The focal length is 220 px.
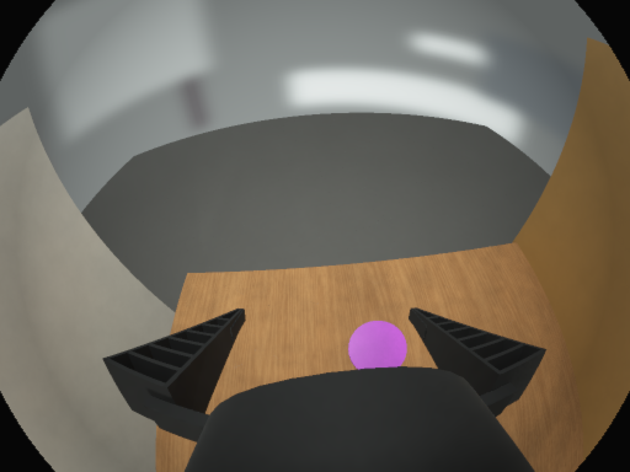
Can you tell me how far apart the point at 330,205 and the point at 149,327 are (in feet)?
5.166

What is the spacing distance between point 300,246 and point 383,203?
0.825 metres

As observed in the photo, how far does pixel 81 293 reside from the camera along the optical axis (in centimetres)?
28.9

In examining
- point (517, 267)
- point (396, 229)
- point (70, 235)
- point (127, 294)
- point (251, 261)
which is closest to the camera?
point (70, 235)

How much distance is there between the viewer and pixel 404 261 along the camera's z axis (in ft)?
1.459

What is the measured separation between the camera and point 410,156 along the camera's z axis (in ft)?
7.957

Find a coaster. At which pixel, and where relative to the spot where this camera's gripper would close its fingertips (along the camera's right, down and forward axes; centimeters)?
(377, 346), offset (9.5, 13.3, 19.3)

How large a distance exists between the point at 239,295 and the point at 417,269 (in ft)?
1.234

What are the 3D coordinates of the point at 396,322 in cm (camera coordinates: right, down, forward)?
(14.7, 15.6, 35.3)

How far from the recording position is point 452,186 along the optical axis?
196.7 centimetres

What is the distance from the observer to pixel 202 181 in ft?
7.770

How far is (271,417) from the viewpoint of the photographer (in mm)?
26

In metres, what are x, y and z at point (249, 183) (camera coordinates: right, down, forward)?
(-0.697, -0.553, 2.195)

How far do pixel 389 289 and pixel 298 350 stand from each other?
0.207 m

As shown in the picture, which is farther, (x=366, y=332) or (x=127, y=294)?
(x=127, y=294)

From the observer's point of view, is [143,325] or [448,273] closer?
[448,273]

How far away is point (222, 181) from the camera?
2.301 metres

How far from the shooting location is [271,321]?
0.375 m
